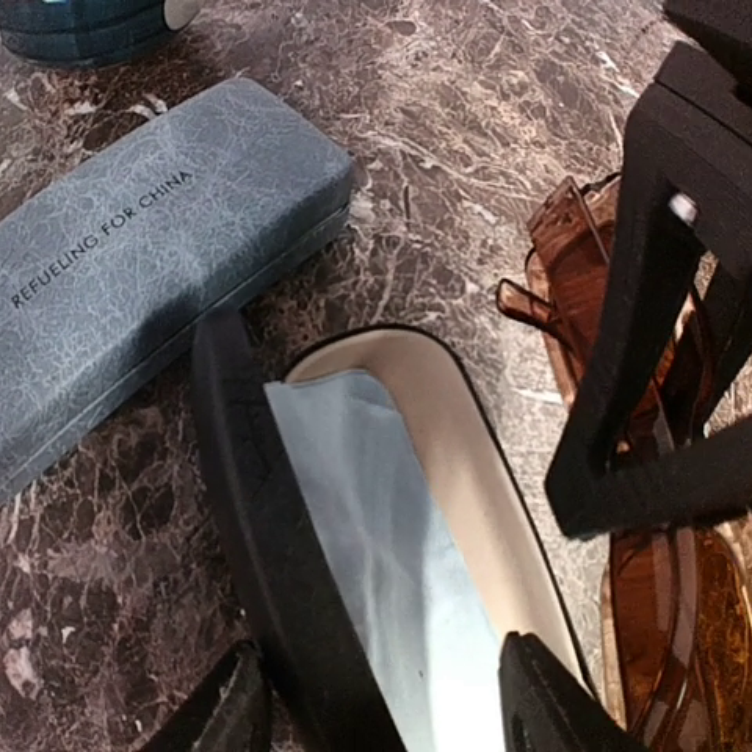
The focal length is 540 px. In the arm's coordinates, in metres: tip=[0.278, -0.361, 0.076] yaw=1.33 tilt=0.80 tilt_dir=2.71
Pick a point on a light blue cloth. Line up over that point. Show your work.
Light blue cloth: at (411, 596)
Going straight down, the gripper lands at: (356, 639)
Gap right in the picture ≈ 0.017 m
Gap up in the picture ≈ 0.011 m
Picture right, in the arm's axes = (cos(yaw), sin(yaw)) = (cos(1.33), sin(1.33)) = (0.238, 0.971)
Picture up, in the arm's axes = (-sin(yaw), cos(yaw)) = (-0.971, 0.238)
Move = gap right · picture right + gap up · picture up = 0.017 · (0.238, 0.971) + 0.011 · (-0.971, 0.238) = (-0.007, 0.019) m
New position = tip + move = (0.278, -0.361) + (-0.007, 0.019) = (0.271, -0.342) m
Distance to move = √((-0.007)² + 0.019²) = 0.02025 m
Lined up before moving (within 0.02 m)? 0.02025 ≥ 0.02, so no
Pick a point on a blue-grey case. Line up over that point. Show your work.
Blue-grey case: at (72, 301)
Going straight down, the gripper lands at: (356, 639)
Gap right in the picture ≈ -0.082 m
Gap up in the picture ≈ 0.085 m
Picture right, in the arm's axes = (cos(yaw), sin(yaw)) = (cos(1.33), sin(1.33)) = (0.238, 0.971)
Picture up, in the arm's axes = (-sin(yaw), cos(yaw)) = (-0.971, 0.238)
Move = gap right · picture right + gap up · picture up = -0.082 · (0.238, 0.971) + 0.085 · (-0.971, 0.238) = (-0.102, -0.059) m
New position = tip + move = (0.278, -0.361) + (-0.102, -0.059) = (0.176, -0.420) m
Distance to move = √((-0.102)² + (-0.059)²) = 0.118 m
Lined up before moving (within 0.02 m)? 0.118 ≥ 0.02, so no
